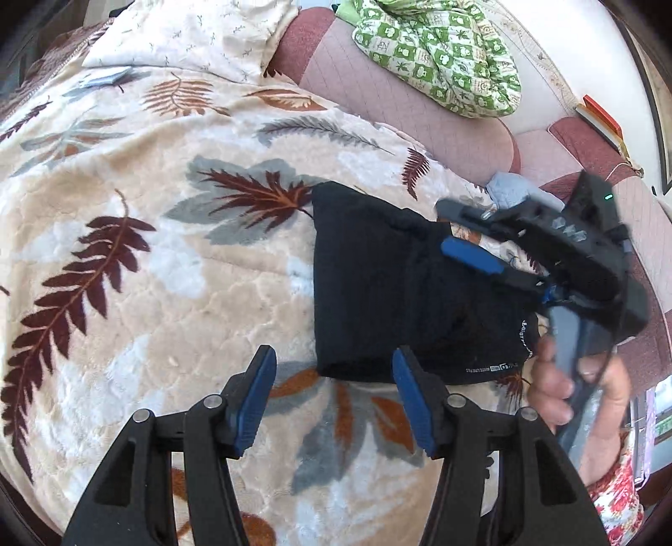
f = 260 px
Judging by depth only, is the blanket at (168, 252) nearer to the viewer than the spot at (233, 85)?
yes

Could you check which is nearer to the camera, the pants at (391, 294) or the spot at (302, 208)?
the pants at (391, 294)

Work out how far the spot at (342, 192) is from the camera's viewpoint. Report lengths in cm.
approx. 21.5 cm

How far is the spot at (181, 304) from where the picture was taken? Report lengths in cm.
approx. 14.2 cm

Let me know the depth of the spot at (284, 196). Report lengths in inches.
approx. 9.4 in

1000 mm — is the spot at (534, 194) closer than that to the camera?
yes

